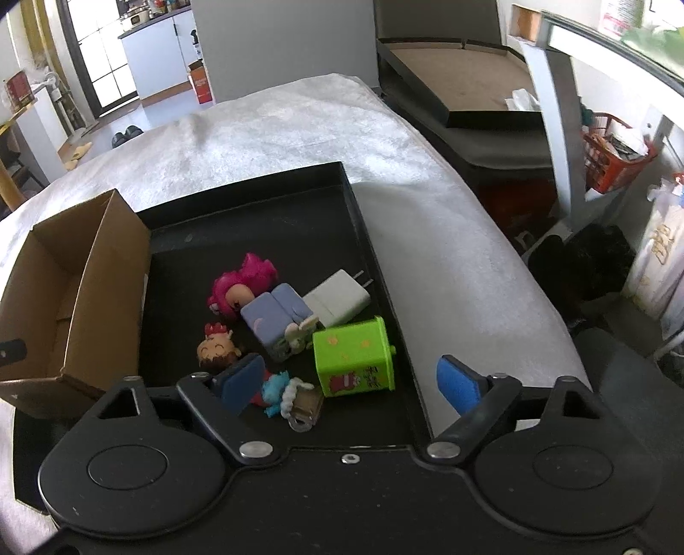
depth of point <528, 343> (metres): 0.23
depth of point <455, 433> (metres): 0.06
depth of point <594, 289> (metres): 0.49
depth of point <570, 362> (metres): 0.22
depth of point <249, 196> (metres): 0.34
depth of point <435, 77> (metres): 0.53
